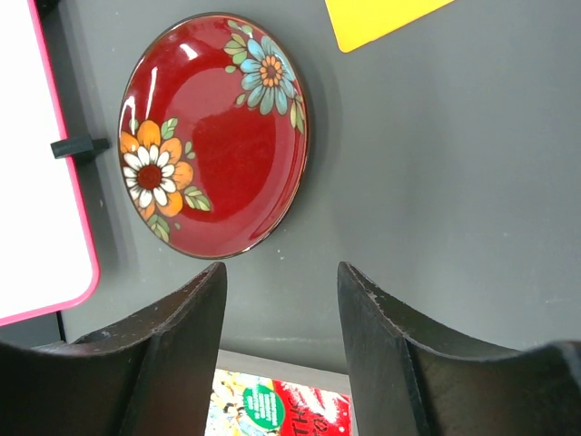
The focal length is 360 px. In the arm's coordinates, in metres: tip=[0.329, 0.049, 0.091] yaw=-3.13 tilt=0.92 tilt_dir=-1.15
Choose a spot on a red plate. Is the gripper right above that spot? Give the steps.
Red plate: at (214, 126)
Going straight down, the gripper lands at: (340, 248)
Offset right in the picture ≈ -0.086 m
Offset up in the picture ≈ 0.078 m
Picture right, in the arm's axes = (cos(yaw), sin(yaw)) = (cos(-3.13), sin(-3.13)) = (-1.000, -0.012)
Picture up, in the arm's axes = (-sin(yaw), cos(yaw)) = (0.012, -1.000)
Move = offset right * picture right + offset up * picture up = -0.086 * (-1.000, -0.012) + 0.078 * (0.012, -1.000) = (0.087, -0.077) m
New position = tip + move = (0.329, 0.049) + (0.087, -0.077) = (0.416, -0.028) m
Length of the move = sqrt(0.087^2 + (-0.077)^2) = 0.116 m
Lined up (within 0.02 m)? 0.116 >= 0.02, so no
